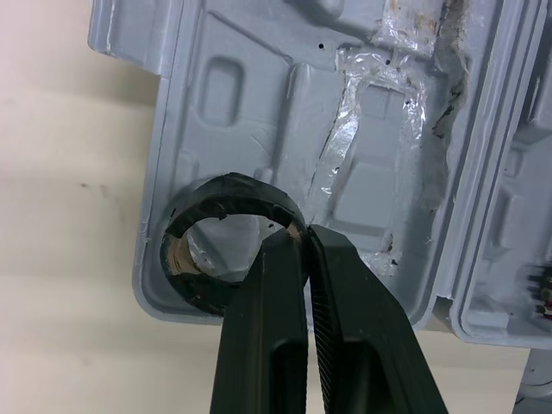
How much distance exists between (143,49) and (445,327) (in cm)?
18.0

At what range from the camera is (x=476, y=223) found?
148 mm

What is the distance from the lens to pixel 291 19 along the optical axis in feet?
0.41

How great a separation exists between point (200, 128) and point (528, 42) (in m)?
0.14

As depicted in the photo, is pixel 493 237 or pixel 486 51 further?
pixel 493 237

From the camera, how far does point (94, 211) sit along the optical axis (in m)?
0.14

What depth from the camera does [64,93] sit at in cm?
13.0

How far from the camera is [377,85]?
5.50 inches

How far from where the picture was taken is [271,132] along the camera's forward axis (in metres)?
0.13

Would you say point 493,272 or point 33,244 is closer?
point 33,244

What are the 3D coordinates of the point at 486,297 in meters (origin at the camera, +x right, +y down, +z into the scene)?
(0.103, 0.043, 0.162)

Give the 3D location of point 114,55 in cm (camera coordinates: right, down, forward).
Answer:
(-4.9, -4.7, 10.2)

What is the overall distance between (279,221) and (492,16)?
0.12m

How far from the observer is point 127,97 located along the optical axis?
133 mm

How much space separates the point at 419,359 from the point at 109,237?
0.12 m

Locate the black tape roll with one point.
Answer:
(229, 184)

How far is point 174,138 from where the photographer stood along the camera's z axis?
4.70 inches
